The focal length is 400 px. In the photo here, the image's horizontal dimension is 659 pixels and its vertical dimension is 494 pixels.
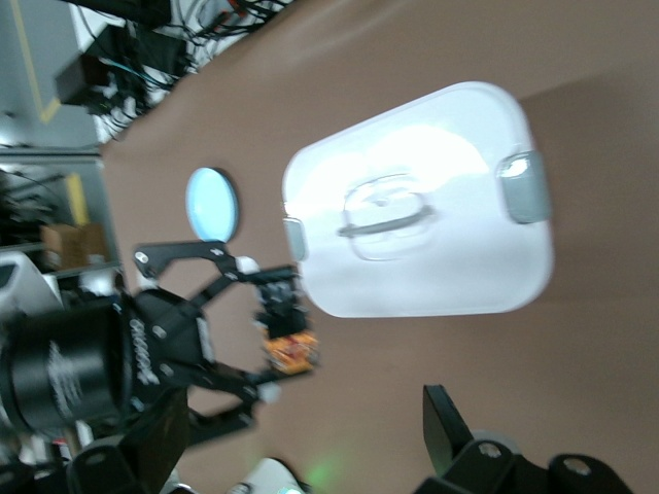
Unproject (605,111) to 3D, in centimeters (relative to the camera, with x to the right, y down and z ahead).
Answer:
(31.0, -15.5, 44.6)

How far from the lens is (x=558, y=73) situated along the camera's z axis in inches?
18.46

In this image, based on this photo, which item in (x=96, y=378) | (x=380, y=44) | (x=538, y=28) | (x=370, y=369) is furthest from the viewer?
(x=370, y=369)

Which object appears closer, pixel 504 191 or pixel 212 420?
pixel 212 420

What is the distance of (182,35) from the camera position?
935 millimetres

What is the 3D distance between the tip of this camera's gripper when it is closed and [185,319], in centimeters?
12.3

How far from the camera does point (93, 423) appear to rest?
23.4 centimetres

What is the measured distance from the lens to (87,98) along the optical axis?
1179 mm

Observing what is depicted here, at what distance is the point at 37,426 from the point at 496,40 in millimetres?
598

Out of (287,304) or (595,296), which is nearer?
(287,304)

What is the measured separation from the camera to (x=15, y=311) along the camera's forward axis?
24.3 centimetres

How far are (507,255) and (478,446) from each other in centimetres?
31.7

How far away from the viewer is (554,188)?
0.492 m

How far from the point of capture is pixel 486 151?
38.8 cm

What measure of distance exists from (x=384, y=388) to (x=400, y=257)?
0.345 meters

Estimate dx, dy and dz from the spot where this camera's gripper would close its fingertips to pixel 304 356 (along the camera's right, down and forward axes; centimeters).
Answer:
(-0.7, 1.1, 9.8)

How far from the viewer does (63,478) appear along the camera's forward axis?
0.337 ft

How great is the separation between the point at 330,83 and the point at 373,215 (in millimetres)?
318

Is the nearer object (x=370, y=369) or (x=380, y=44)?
(x=380, y=44)

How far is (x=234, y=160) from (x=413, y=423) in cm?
65.0

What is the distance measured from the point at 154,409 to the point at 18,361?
153mm

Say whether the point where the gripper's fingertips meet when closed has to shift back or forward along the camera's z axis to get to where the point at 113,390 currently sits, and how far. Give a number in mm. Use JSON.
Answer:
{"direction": "forward", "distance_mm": 67}

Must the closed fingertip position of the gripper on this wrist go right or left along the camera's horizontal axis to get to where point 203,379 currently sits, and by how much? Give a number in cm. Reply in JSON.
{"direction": "left", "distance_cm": 7.1}

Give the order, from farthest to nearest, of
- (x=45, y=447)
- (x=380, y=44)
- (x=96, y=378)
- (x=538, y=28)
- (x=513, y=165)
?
(x=380, y=44)
(x=538, y=28)
(x=513, y=165)
(x=45, y=447)
(x=96, y=378)

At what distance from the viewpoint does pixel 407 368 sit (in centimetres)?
68.1

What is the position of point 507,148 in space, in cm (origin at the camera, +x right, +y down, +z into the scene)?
(16.6, -9.4, 37.5)

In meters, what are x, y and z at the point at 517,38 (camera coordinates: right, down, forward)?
(0.231, -0.261, 0.491)
